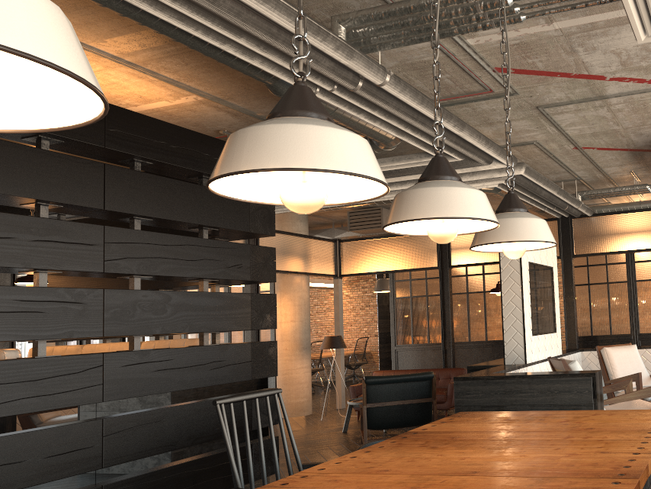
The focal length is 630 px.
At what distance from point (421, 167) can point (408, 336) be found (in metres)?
5.70

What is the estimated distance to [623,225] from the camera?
27.0ft

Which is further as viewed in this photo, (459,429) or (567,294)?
(567,294)

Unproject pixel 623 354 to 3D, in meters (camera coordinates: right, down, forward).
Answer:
(3.27, 1.26, 6.61)

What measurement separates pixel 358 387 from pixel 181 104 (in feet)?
16.2

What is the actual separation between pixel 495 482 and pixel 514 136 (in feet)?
16.2

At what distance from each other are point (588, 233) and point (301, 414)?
508 centimetres

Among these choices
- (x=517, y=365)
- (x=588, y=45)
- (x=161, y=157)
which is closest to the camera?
(x=588, y=45)

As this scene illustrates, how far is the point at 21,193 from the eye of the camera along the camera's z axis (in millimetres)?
4168

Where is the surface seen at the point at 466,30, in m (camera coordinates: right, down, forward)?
(0.76, -1.20, 3.53)

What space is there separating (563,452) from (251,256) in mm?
3757

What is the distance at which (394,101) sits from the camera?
4329mm

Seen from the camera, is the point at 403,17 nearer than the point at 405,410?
Yes

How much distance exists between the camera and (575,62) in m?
4.34

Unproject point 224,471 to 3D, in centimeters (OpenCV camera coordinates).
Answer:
(-69, 165, 506)

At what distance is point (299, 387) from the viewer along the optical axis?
1018cm

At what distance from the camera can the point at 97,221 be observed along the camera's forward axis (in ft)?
21.3

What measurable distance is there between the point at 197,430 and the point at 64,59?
4370 millimetres

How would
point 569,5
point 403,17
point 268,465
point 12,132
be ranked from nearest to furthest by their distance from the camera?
point 12,132, point 569,5, point 403,17, point 268,465

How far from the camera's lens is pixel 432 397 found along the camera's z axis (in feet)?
21.1

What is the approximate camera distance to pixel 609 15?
3621mm

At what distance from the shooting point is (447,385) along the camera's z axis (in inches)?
347

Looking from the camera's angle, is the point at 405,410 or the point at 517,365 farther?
the point at 405,410
